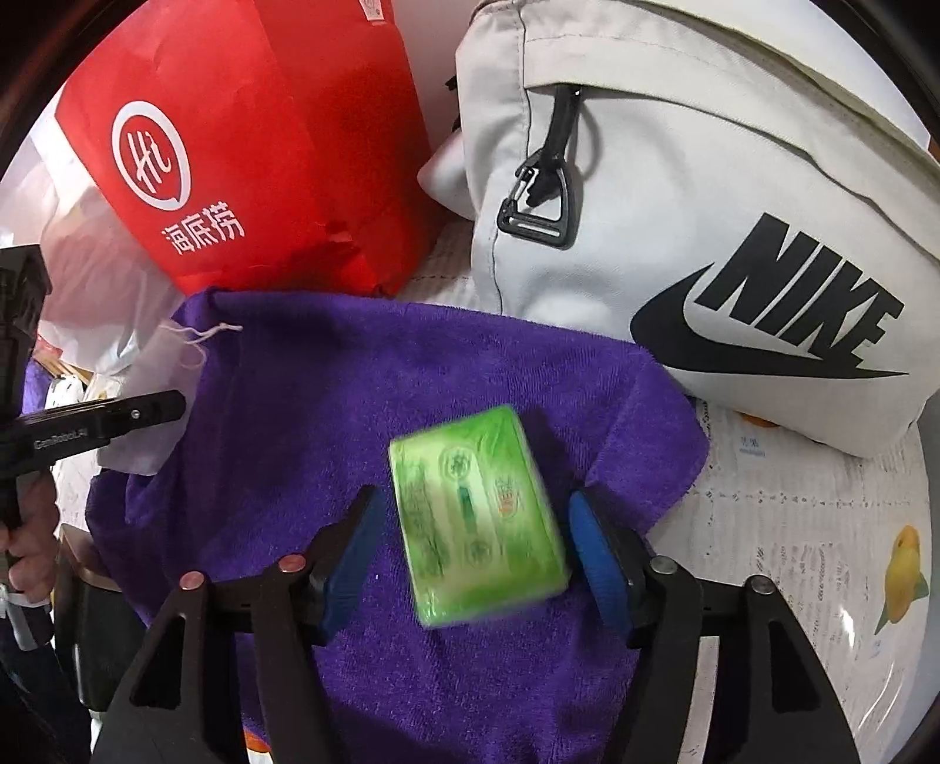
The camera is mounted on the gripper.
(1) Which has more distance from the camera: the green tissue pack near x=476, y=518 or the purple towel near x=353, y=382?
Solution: Between the purple towel near x=353, y=382 and the green tissue pack near x=476, y=518, the greater distance from the camera belongs to the purple towel.
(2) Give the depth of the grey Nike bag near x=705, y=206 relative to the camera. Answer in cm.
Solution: From the viewpoint of this photo, the grey Nike bag near x=705, y=206 is 8.8 cm away.
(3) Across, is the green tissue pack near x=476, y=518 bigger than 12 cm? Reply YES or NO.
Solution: NO.
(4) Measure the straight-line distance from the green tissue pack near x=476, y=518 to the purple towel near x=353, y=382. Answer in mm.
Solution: Going straight from the green tissue pack near x=476, y=518 to the purple towel near x=353, y=382 covers 104 mm.
